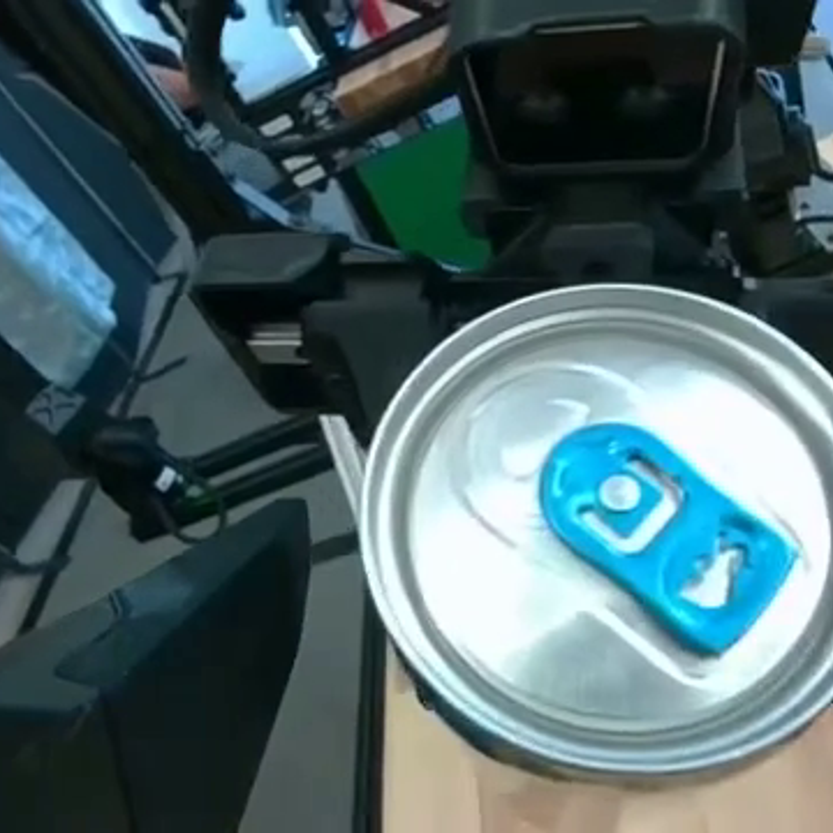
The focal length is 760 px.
Question: L/R offset to the can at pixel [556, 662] from the tips? Answer in cm. Positive means left.
Answer: 0.4

